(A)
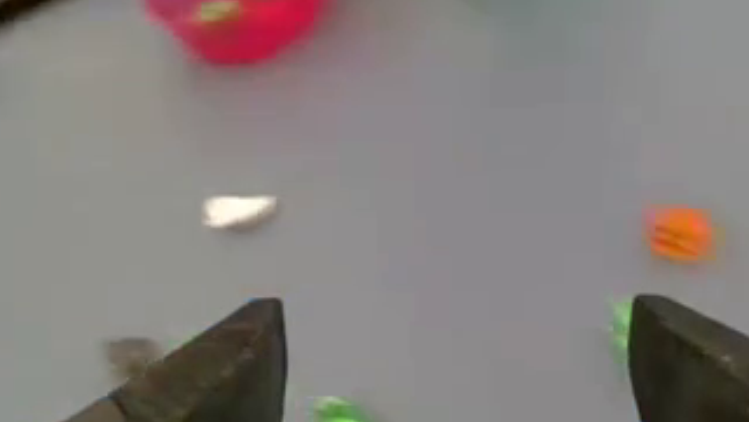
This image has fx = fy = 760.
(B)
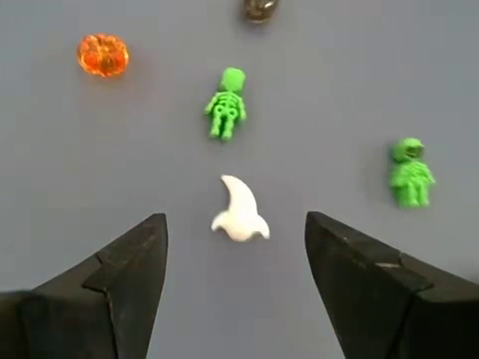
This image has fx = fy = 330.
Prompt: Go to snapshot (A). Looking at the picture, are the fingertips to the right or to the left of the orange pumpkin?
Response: Left.

